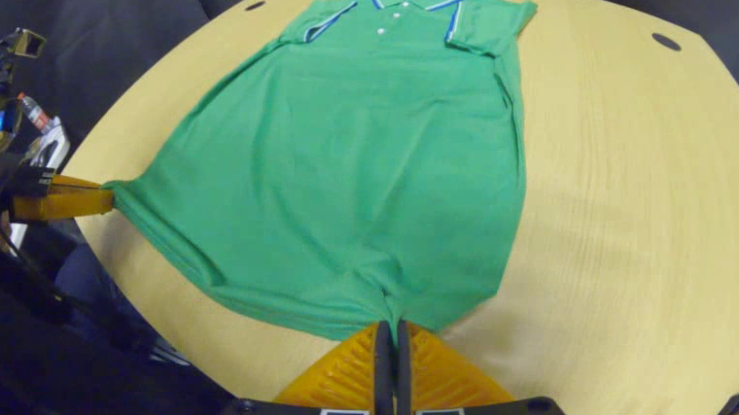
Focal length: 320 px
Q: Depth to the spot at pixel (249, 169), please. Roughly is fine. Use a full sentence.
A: The spot at pixel (249, 169) sits 263 millimetres from the camera.
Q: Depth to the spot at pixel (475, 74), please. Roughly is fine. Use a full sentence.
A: From the look of it, the spot at pixel (475, 74) is 267 millimetres from the camera.
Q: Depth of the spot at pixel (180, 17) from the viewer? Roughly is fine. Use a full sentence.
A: The spot at pixel (180, 17) is at a depth of 628 millimetres.
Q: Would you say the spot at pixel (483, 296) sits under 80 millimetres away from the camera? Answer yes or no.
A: No.
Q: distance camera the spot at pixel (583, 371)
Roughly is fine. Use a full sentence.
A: The depth of the spot at pixel (583, 371) is 129 millimetres.
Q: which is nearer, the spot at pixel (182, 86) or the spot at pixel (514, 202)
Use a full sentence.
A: Looking at the spot at pixel (182, 86) and the spot at pixel (514, 202), the camera sits closer to the spot at pixel (514, 202).
